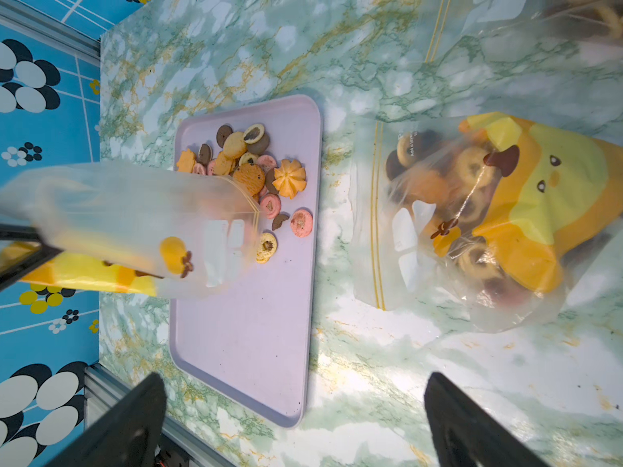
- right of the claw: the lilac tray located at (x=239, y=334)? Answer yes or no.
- No.
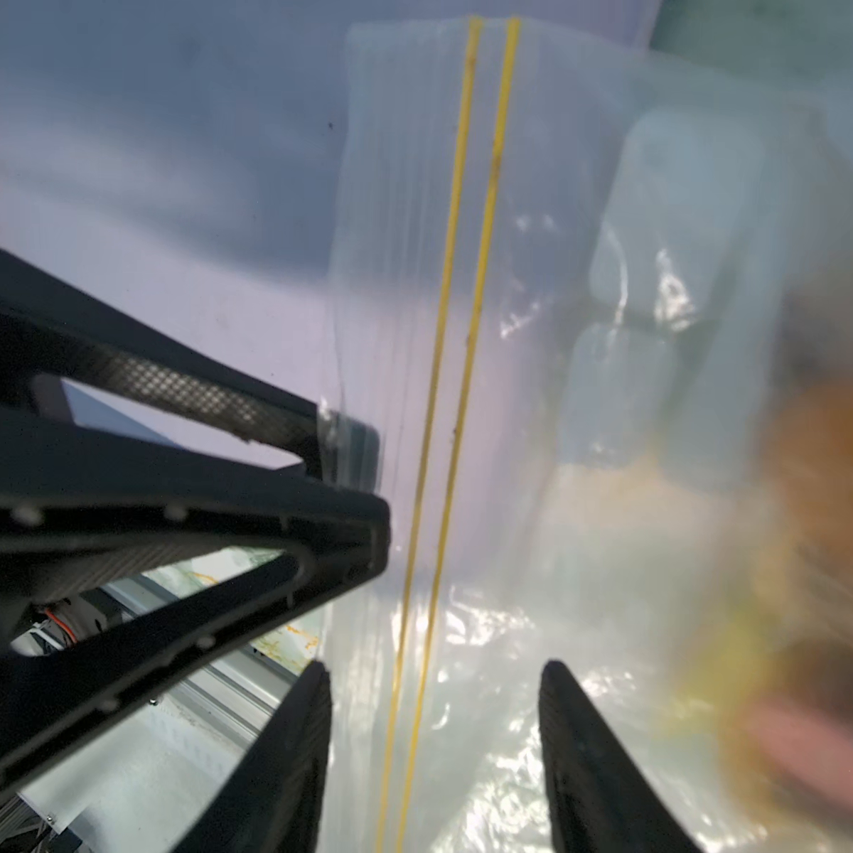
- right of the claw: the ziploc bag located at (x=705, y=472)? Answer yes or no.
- Yes.
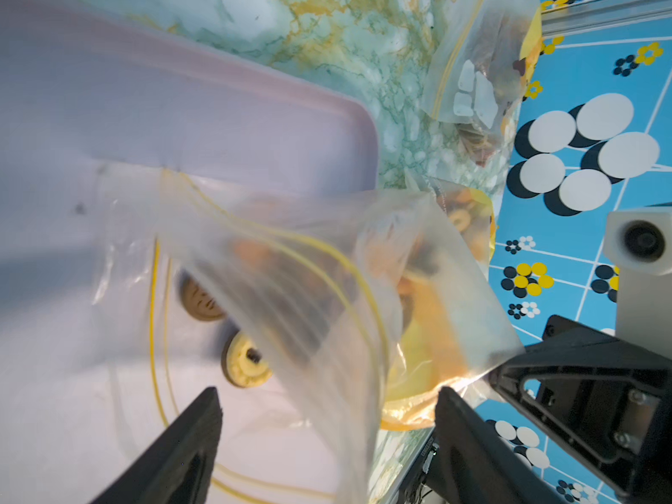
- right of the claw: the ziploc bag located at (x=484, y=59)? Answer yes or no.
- Yes.
